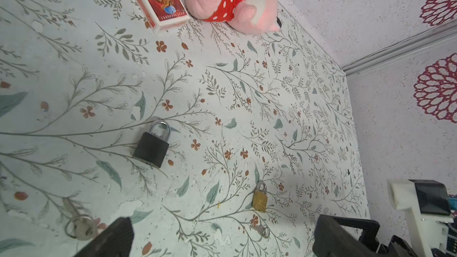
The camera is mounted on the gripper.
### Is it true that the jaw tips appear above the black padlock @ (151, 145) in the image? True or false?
false

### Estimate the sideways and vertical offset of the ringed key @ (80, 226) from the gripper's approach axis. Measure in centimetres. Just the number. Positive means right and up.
(-12.5, -7.1)

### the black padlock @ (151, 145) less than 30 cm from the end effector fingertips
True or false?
true

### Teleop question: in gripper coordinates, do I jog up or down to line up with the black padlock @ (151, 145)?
down

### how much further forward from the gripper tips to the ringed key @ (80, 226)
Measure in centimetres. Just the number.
5.4

